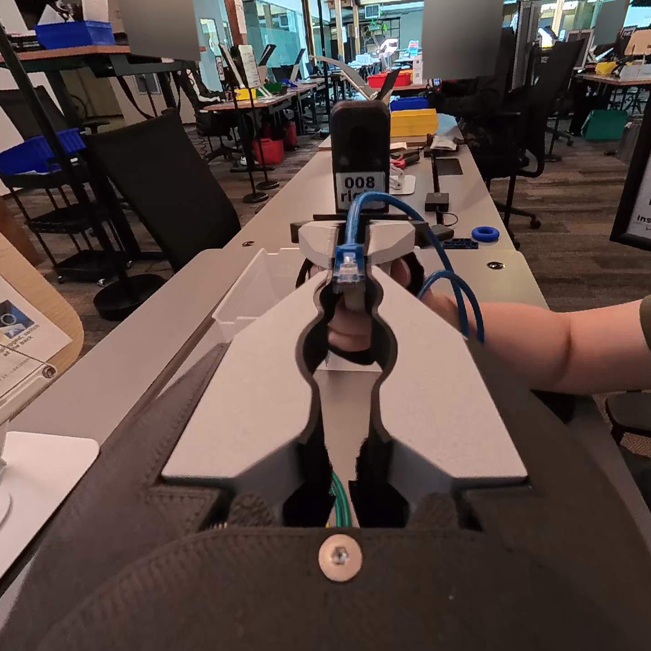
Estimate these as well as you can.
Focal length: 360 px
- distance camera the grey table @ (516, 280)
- Roughly 670 mm.
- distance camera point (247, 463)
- Roughly 69 mm.
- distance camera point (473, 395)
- Roughly 78 mm.
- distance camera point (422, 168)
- Roughly 1462 mm.
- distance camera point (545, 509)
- Roughly 58 mm.
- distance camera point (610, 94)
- Roughly 3918 mm.
